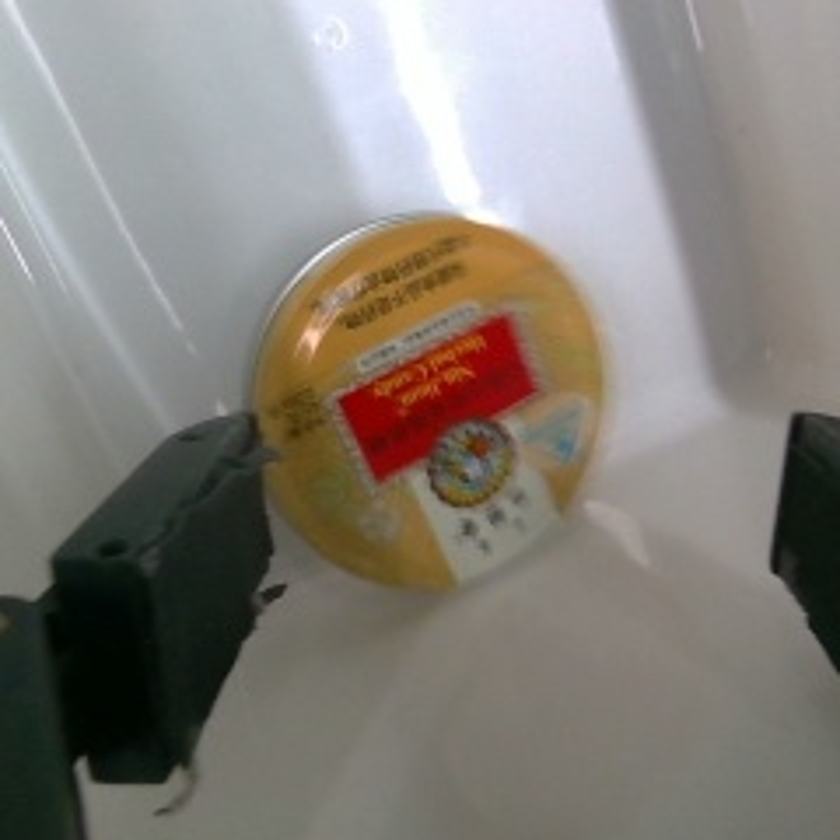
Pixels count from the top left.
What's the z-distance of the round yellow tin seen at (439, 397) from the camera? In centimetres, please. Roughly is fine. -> 16 cm.
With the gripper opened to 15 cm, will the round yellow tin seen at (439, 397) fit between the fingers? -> Yep.
